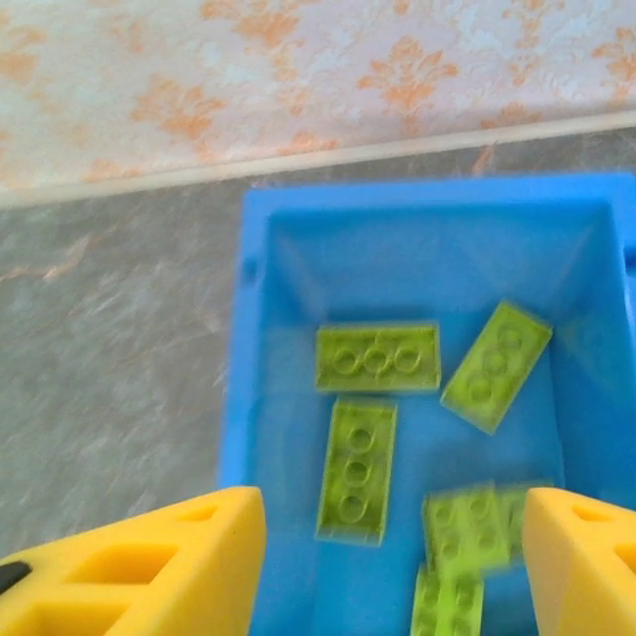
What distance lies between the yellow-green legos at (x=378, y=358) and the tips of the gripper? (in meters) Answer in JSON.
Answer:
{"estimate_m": 0.177}
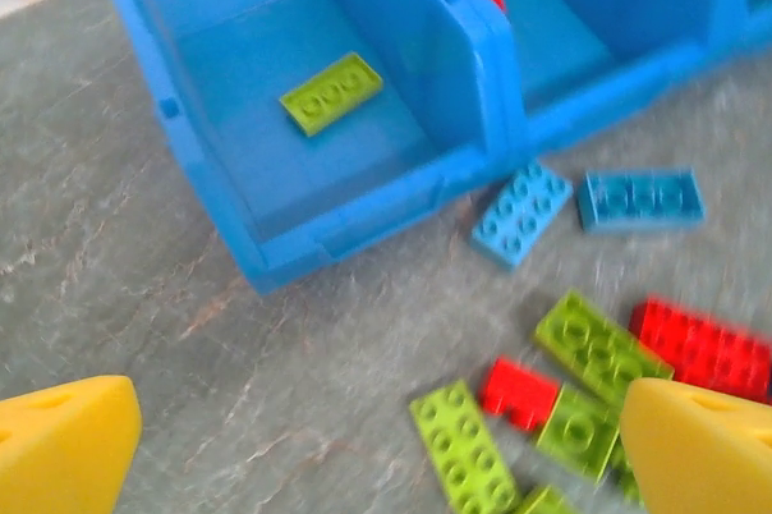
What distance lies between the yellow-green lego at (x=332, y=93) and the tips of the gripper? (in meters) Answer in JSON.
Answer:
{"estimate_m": 0.276}
